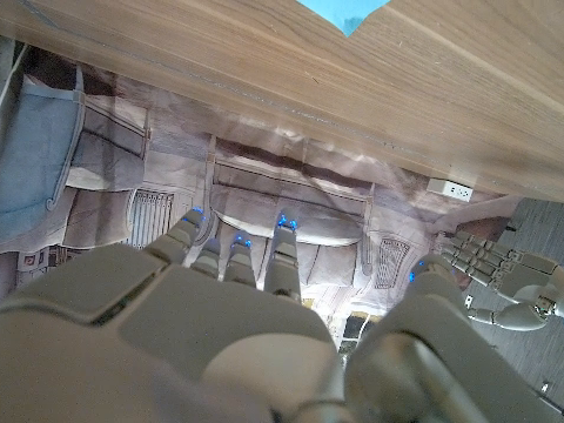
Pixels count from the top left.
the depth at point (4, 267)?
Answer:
59.8 cm
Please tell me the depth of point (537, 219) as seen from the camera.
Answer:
170.0 cm
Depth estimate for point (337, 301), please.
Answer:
101.2 cm
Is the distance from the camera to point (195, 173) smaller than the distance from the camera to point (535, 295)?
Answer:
no
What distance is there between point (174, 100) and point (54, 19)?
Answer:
33.5 cm
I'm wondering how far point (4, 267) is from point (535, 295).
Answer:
112.7 cm
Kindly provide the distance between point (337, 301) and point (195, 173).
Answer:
68.4 cm
